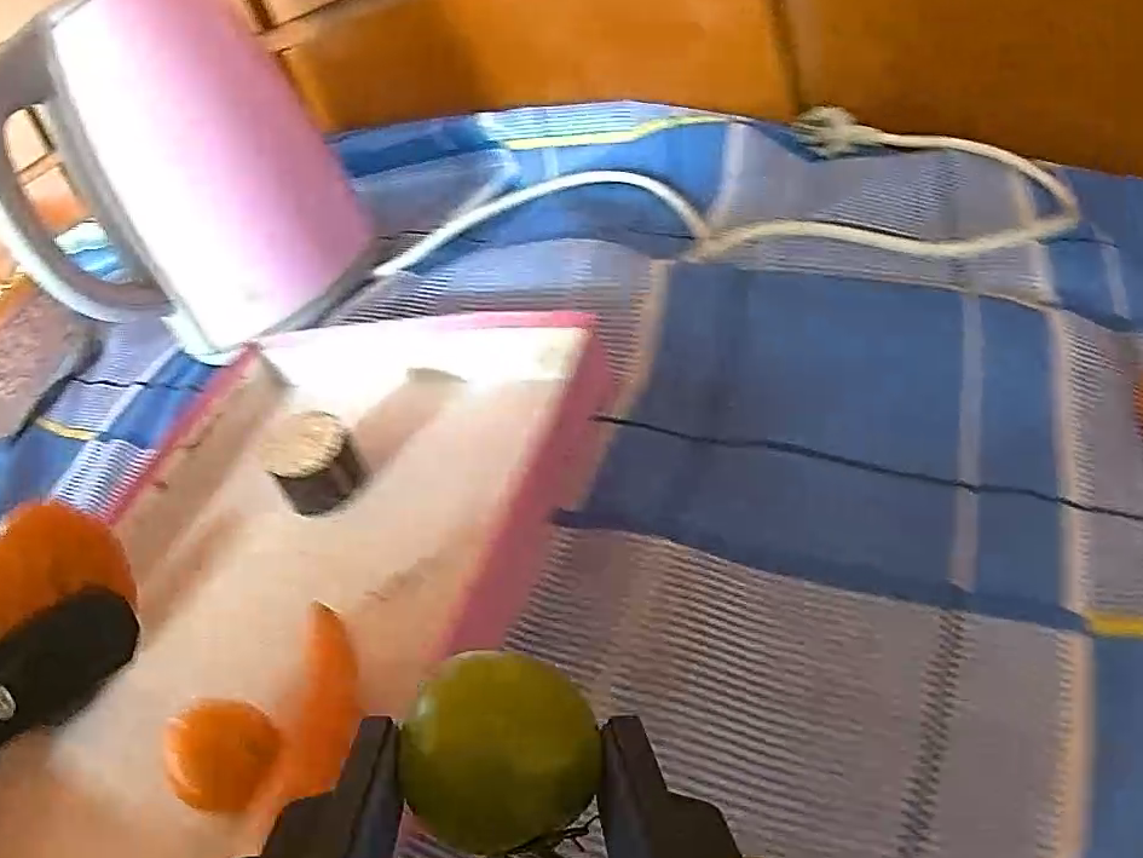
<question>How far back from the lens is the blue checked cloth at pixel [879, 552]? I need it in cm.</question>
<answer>20.4 cm</answer>
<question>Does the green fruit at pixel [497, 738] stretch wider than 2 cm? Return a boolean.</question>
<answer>true</answer>
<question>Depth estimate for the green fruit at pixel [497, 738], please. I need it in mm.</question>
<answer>106 mm</answer>
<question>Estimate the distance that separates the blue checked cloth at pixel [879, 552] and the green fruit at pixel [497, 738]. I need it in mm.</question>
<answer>153 mm</answer>
